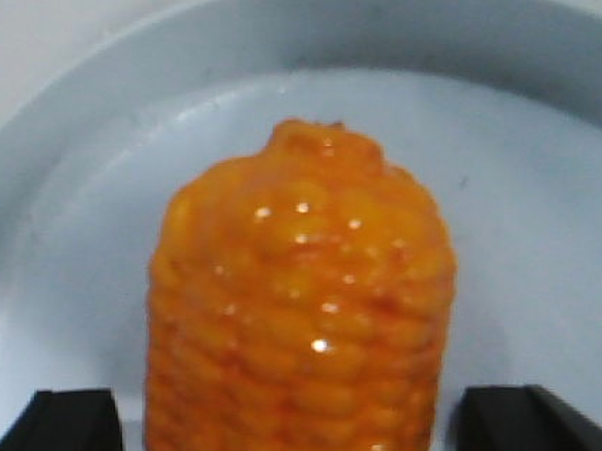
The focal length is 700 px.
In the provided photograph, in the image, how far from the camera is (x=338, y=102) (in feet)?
0.438

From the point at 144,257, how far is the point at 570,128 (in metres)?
0.084

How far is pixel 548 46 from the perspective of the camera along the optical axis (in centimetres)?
12.2

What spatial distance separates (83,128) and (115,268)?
2.9cm

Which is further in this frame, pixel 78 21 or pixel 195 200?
pixel 78 21

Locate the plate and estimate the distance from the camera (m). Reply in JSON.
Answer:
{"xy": [36, 214], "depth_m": 0.143}

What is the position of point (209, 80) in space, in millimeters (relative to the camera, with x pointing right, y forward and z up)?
(-18, 135, 28)

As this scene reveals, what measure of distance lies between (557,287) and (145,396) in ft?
0.249

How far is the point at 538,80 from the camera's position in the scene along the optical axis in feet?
0.412

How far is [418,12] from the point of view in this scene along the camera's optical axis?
12.4 centimetres

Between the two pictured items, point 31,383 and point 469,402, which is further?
point 31,383

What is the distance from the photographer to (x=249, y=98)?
0.445 ft

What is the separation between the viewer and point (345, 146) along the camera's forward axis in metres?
0.101

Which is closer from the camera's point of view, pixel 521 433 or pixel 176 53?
pixel 521 433

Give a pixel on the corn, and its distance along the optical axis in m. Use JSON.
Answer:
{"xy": [298, 342], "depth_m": 0.092}

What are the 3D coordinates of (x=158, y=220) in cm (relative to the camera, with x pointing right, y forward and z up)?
(-2.9, 14.0, 0.1)

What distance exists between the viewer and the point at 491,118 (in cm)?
13.0

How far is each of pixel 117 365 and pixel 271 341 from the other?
6.3 centimetres

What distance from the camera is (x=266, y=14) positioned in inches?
4.99
